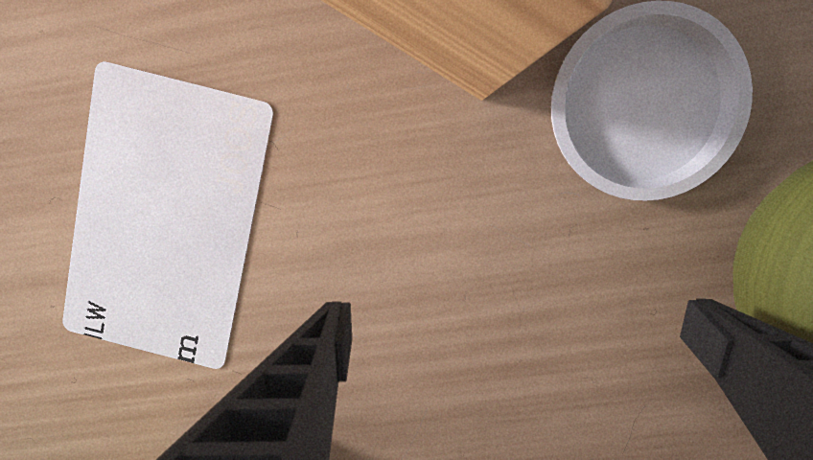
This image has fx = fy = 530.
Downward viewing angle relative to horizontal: 79 degrees
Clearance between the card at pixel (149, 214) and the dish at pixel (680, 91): 79mm
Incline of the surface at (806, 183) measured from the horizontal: 90 degrees
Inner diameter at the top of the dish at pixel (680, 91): 45mm
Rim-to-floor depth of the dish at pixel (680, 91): 6mm
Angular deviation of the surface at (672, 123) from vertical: 90 degrees
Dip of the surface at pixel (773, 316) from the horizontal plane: 77 degrees
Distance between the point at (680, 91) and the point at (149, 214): 159mm
